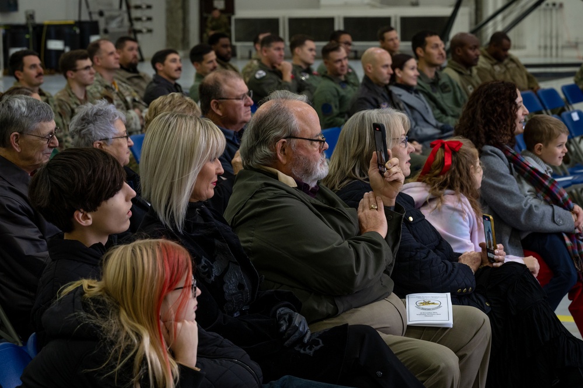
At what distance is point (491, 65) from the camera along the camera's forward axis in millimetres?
7660

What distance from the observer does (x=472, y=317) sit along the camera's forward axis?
245 centimetres

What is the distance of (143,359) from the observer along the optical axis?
4.71ft

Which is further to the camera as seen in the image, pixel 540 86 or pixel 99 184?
pixel 540 86

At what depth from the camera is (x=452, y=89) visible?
21.5ft

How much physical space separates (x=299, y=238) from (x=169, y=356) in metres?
0.78

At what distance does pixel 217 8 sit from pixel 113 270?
58.4 ft

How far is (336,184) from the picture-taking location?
9.43ft

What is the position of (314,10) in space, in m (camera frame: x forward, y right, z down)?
(17.23, 0.56, -4.49)

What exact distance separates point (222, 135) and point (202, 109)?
1.90 m

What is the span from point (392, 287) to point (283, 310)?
53cm

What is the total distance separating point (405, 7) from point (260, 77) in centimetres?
1103

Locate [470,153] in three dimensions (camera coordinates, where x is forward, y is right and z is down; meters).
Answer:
(3.09, 0.79, -0.18)

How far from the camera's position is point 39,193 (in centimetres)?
188

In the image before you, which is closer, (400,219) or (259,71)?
(400,219)

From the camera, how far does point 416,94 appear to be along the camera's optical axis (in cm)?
576

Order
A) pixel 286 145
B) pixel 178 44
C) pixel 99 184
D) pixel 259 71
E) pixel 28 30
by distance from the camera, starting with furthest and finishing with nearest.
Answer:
1. pixel 178 44
2. pixel 28 30
3. pixel 259 71
4. pixel 286 145
5. pixel 99 184

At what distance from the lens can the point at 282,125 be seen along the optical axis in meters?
2.46

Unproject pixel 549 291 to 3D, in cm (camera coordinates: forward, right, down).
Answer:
(332, 122, 46)

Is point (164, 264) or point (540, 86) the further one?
point (540, 86)

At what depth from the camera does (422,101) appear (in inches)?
224

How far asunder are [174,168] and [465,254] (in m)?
1.42

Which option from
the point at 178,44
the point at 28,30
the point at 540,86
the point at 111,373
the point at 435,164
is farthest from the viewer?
the point at 178,44
